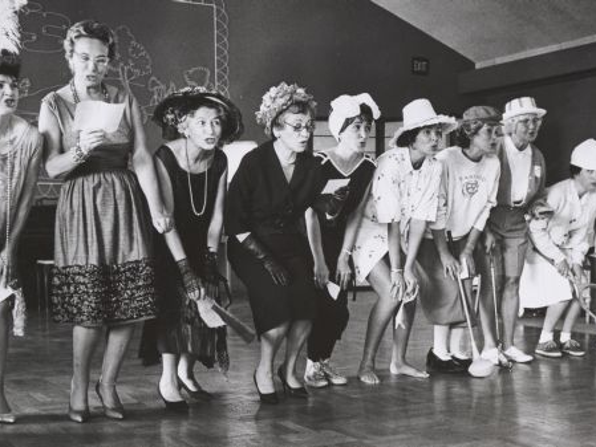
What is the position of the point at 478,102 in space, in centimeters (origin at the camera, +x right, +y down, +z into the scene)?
(242, -162, 1186)

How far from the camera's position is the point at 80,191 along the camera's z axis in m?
3.55

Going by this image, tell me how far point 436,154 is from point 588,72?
235 inches

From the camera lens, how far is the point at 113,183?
3.59 metres

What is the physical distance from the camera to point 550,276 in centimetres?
550

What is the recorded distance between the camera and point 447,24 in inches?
445

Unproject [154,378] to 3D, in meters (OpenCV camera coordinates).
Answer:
(-0.78, 0.85, 4.75)

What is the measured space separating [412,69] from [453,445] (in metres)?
8.91

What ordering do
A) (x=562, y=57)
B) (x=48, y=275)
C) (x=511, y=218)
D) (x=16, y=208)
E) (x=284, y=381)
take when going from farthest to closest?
(x=562, y=57), (x=48, y=275), (x=511, y=218), (x=284, y=381), (x=16, y=208)

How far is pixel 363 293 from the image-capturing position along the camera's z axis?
34.3ft

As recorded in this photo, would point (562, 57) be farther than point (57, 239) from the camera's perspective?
Yes

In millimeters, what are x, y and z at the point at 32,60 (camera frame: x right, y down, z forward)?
(-2804, -1725, 9156)

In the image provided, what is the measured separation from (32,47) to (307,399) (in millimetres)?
6379

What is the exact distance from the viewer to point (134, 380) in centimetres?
472

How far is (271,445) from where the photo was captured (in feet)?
10.7

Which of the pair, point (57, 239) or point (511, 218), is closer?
point (57, 239)

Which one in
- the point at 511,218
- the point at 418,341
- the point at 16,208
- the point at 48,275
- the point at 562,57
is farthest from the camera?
the point at 562,57

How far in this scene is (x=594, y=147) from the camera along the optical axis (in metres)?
5.47

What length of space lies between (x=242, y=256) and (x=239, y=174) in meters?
0.38

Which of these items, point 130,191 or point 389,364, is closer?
point 130,191

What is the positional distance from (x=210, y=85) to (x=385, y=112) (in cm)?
246

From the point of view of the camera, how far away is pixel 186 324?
3982 millimetres

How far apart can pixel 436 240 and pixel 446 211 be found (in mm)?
167
